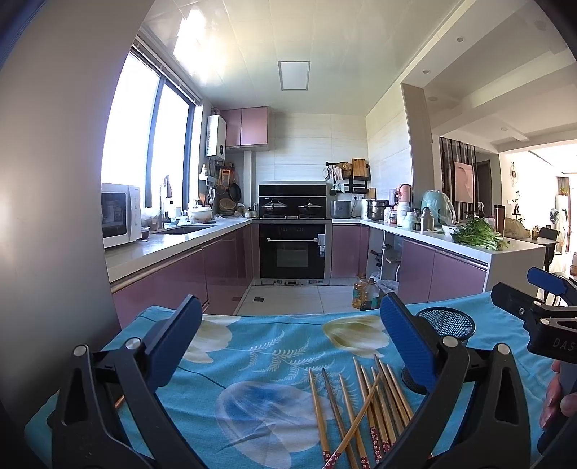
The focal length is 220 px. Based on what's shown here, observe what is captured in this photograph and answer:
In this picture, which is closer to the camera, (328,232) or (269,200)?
(328,232)

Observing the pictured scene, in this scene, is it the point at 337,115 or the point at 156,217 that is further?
the point at 337,115

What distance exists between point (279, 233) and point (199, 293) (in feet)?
5.039

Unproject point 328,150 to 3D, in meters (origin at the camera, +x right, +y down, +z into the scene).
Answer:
(0.524, -1.146, 2.937)

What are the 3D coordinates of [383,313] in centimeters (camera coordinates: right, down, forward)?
(4.8, 4.2, 10.3)

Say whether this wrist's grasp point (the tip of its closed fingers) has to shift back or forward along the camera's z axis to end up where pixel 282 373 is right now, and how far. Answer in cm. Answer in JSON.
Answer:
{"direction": "forward", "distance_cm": 14.1}

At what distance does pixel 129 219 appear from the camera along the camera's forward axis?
29.01 inches

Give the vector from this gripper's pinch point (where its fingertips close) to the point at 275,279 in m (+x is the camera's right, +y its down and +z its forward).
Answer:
(-0.183, 0.510, 2.457)

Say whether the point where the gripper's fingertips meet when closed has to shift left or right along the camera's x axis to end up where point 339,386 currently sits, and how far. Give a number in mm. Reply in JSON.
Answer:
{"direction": "right", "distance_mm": 66}

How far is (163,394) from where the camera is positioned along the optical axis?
19.5cm

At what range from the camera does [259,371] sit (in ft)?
0.891

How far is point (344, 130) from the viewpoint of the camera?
9.499 ft

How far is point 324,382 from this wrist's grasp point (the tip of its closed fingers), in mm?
214

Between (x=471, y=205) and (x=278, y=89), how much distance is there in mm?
3635

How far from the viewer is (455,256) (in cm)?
81.8

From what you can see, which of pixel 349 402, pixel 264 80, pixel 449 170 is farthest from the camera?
pixel 449 170

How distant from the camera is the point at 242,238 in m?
2.235

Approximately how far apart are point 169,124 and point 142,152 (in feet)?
1.885

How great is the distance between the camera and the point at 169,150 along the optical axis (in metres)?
1.867

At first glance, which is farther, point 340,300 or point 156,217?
point 340,300

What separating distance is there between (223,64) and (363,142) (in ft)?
7.132

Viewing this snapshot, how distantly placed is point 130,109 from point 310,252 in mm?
2295

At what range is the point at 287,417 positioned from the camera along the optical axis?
0.190 m

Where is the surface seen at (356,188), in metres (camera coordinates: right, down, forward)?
(0.907, -0.619, 2.942)

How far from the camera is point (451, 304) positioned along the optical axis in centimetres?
40.5

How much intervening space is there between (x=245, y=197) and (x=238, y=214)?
31.0 cm

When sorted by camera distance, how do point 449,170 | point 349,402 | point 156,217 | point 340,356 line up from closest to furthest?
1. point 349,402
2. point 340,356
3. point 156,217
4. point 449,170
